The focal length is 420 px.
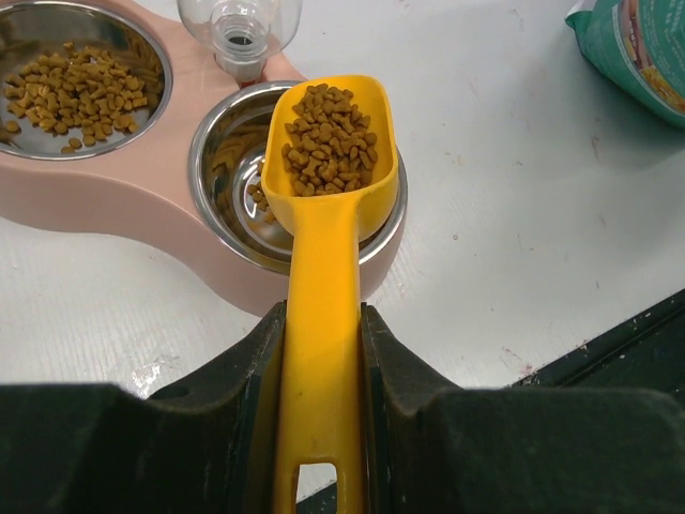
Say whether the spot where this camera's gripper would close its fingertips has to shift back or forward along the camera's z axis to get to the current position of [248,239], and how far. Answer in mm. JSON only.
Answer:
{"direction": "forward", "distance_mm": 113}

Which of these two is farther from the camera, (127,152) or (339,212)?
(127,152)

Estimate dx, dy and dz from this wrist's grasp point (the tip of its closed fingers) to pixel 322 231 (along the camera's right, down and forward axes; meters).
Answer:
(-0.002, -0.030, 0.000)

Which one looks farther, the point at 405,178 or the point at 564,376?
the point at 564,376

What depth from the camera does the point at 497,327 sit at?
31.8 centimetres

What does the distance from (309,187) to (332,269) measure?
0.075m

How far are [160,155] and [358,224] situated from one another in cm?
13.8

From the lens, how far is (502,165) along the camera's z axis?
370 millimetres

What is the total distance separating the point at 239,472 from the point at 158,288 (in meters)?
0.219

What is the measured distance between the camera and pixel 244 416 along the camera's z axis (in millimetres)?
72

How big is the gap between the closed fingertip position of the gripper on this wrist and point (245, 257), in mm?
97

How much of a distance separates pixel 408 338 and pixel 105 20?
29.0 cm

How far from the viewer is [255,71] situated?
269 mm

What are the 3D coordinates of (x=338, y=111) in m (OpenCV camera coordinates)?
(-0.003, -0.079, 0.221)

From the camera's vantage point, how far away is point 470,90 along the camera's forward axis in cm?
39.0

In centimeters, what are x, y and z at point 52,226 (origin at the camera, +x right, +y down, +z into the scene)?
(-18.0, -2.2, 25.5)

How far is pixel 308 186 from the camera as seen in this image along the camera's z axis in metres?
0.203

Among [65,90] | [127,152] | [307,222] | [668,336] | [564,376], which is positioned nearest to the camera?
[307,222]

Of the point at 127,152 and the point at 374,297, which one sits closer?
the point at 127,152

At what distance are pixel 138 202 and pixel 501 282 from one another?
0.264 metres

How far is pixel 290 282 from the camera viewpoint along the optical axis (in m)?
0.139

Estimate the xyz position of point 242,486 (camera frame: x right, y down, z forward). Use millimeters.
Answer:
(-17, 38, 71)

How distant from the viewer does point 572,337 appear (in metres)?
0.332

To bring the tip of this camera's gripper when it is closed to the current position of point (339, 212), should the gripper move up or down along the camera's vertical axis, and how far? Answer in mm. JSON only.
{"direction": "up", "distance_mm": 37}

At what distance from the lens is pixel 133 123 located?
27.6 cm

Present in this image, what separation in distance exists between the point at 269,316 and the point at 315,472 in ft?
0.543

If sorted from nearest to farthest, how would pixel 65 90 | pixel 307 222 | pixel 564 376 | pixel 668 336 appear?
1. pixel 307 222
2. pixel 65 90
3. pixel 564 376
4. pixel 668 336
